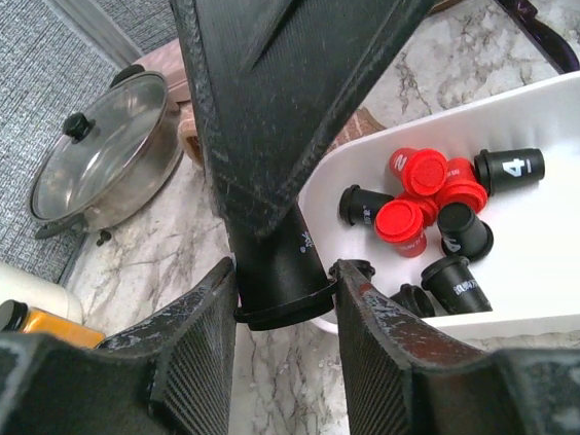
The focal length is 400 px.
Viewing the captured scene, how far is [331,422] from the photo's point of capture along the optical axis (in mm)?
288

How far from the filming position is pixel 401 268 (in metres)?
0.319

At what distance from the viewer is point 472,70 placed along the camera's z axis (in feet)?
1.311

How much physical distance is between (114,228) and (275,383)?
373mm

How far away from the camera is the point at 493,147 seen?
316 millimetres

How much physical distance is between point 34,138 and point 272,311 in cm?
68.3

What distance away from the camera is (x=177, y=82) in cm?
63.9

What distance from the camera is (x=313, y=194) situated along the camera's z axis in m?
0.338

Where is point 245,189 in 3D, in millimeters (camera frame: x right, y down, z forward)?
(-10, -6, 90)

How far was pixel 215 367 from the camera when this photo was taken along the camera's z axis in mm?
98

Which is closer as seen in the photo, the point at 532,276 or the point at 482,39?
the point at 532,276

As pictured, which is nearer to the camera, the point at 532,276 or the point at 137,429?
the point at 137,429

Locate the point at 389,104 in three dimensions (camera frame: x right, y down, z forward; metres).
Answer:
(0.107, -0.122, 0.434)

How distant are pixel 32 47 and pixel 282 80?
29.94 inches

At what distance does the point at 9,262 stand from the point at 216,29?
653mm

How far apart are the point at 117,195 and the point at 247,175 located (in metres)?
0.480

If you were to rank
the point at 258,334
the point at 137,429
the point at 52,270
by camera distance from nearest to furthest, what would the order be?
1. the point at 137,429
2. the point at 258,334
3. the point at 52,270

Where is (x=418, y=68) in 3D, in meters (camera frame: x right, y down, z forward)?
(0.141, -0.164, 0.441)

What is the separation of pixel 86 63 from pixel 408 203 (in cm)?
70.7

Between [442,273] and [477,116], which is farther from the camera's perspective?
[477,116]

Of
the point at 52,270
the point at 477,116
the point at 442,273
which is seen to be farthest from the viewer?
the point at 52,270

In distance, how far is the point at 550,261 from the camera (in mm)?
268

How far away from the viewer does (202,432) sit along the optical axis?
86 mm
